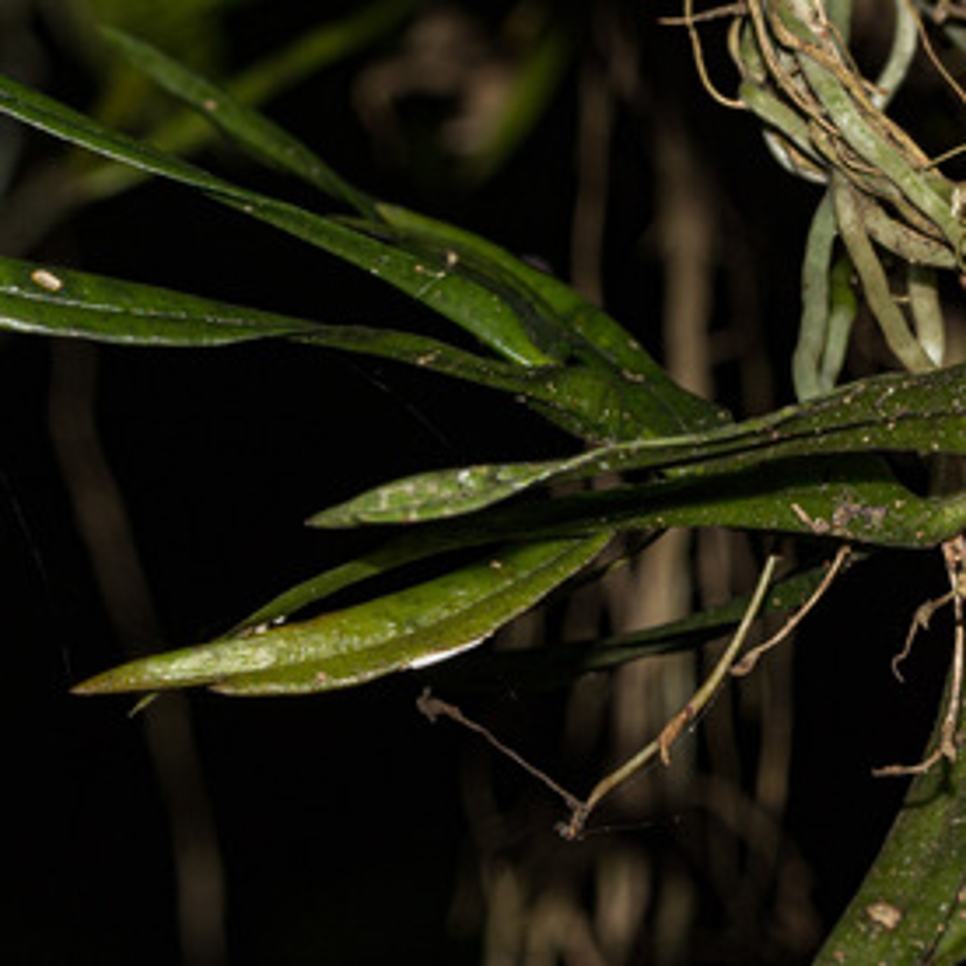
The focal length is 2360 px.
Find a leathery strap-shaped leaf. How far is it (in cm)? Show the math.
Location: (365, 631)
Endpoints: (85, 694), (603, 540)
Size in the image = sqrt((603 - 85)**2 + (694 - 540)**2) = 540 px
Actual size ~ 7.4 cm
Distance from the camera = focal length * actual size / size in the image = 2360 * 7.4 / 540 = 32.3 cm
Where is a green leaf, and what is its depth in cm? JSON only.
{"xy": [796, 432], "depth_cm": 31.6}
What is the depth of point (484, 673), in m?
0.38
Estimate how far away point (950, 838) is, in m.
0.38
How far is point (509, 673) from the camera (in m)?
0.39
